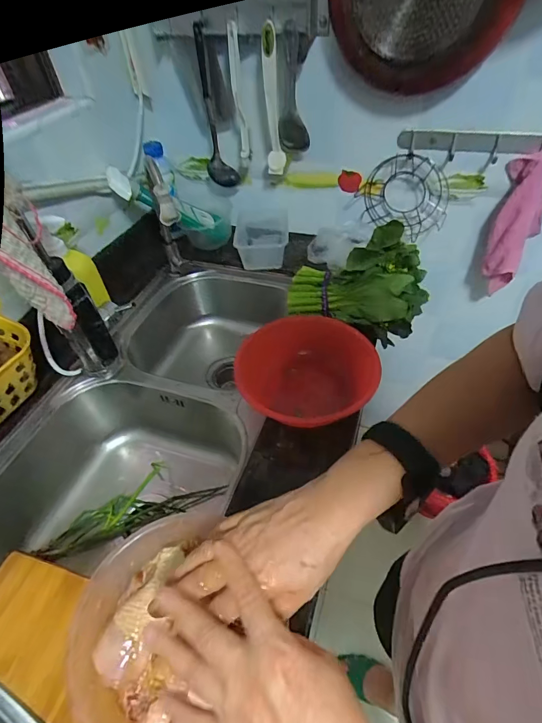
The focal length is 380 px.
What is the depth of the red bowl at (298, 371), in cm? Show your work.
Edges: (233, 371), (381, 371)
Actual size: about 22.8 cm
Size in the image = 381 - 233 = 148 px
Depth = focal length * actual size / size in the image = 380 * 22.8 / 148 = 58.5 cm
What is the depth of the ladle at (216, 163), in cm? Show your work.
Edges: (193, 22), (234, 186)
Actual size: about 36.6 cm
Size in the image = sqrt((234 - 193)^2 + (186 - 22)^2) = 169 px
Depth = focal length * actual size / size in the image = 380 * 36.6 / 169 = 82.3 cm
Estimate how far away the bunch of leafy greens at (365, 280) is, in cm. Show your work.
Edges: (288, 314), (416, 245)
Actual size: about 24.5 cm
Size in the image = sqrt((416 - 288)^2 + (314 - 245)^2) = 145 px
Depth = focal length * actual size / size in the image = 380 * 24.5 / 145 = 64.2 cm
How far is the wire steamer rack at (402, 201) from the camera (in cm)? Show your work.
Edges: (355, 196), (449, 196)
Actual size: about 21.8 cm
Size in the image = 449 - 355 = 94 px
Depth = focal length * actual size / size in the image = 380 * 21.8 / 94 = 88.1 cm
